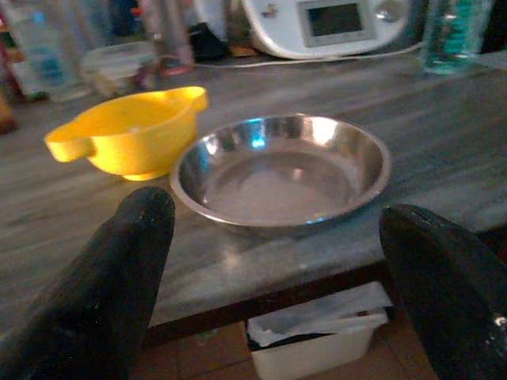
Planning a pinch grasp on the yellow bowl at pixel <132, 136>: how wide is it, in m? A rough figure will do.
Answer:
Roughly 0.12 m.
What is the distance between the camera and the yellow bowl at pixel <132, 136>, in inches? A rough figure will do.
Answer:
Around 10 in.
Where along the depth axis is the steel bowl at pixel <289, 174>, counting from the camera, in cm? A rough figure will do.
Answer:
Estimated at 27 cm.
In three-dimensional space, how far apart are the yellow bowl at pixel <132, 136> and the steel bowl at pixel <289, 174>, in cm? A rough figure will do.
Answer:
Straight line: 13 cm.
